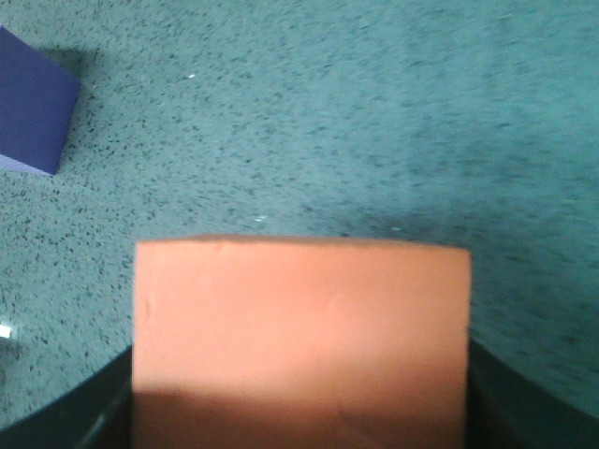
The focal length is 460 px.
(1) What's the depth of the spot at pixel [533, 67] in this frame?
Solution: Roughly 223 mm.
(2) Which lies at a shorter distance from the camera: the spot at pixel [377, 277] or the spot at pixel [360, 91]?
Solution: It looks like the spot at pixel [377, 277] is nearer.
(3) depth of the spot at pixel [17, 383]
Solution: I'd say 246 mm.
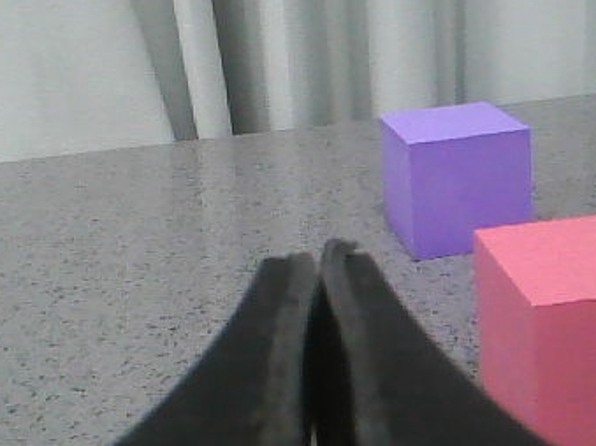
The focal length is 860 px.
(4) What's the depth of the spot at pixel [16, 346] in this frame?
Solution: Roughly 382 mm.
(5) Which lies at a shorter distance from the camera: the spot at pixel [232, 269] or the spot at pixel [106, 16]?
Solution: It looks like the spot at pixel [232, 269] is nearer.
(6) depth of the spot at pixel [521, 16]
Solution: I'd say 674 mm.
